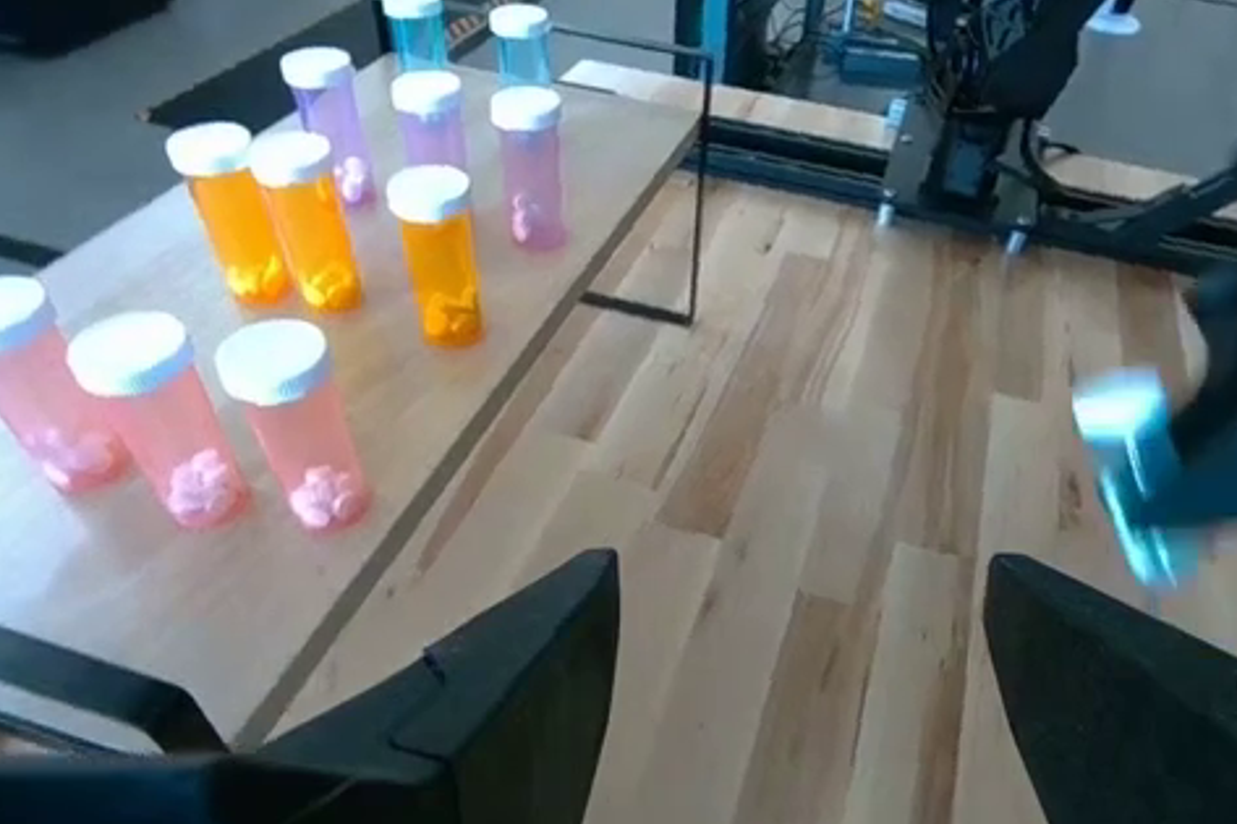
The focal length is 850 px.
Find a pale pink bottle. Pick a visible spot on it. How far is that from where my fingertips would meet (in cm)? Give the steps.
Where the fingertips would meet: at (821, 594), depth ≈ 11.0 cm
Pale pink bottle: at (129, 349), depth ≈ 21.2 cm
Forward = object depth − fingertip depth = 21.2 − 11.0 = 10.2 cm
Right of the fingertips ≈ -16.5 cm
Down from the fingertips ≈ -4.4 cm
Distance = √(forward² + right² + down²) = √(10.2² + (-16.5)² + (-4.4)²) = 19.9 cm
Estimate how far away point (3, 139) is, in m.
2.197
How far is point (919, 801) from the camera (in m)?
0.357
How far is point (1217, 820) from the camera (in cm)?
6.6
